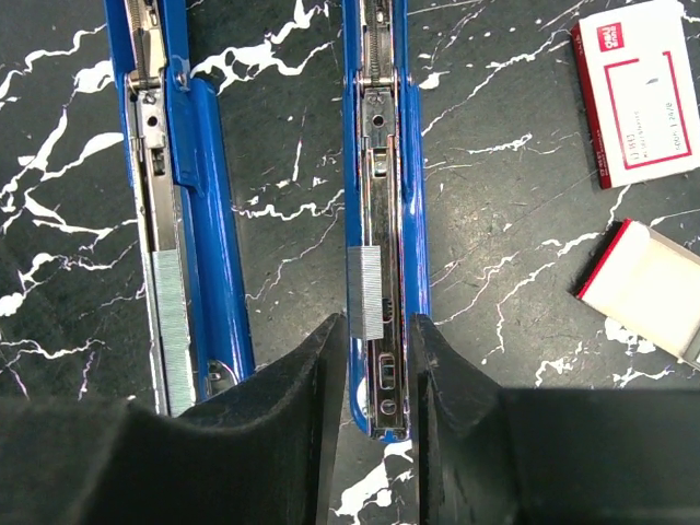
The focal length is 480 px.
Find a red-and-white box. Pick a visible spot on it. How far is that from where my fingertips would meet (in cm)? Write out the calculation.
Where the fingertips would meet: pixel (374, 323), depth ~ 14.9 cm
Red-and-white box: pixel (629, 38), depth ~ 18.6 cm
Ahead = object depth - fingertip depth = 18.6 - 14.9 = 3.7 cm
Right of the fingertips ~ 9.9 cm
Down from the fingertips ~ -10.8 cm
Distance = sqrt(ahead**2 + right**2 + down**2) = sqrt(3.7**2 + 9.9**2 + (-10.8)**2) = 15.1 cm
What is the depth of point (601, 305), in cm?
19.5
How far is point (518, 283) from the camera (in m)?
0.204
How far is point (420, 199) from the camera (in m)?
0.197
